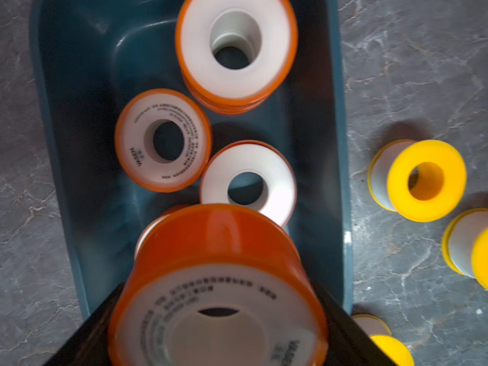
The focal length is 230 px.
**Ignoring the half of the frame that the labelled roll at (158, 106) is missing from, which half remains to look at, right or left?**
Left

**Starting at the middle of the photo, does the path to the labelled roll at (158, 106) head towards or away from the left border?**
Towards

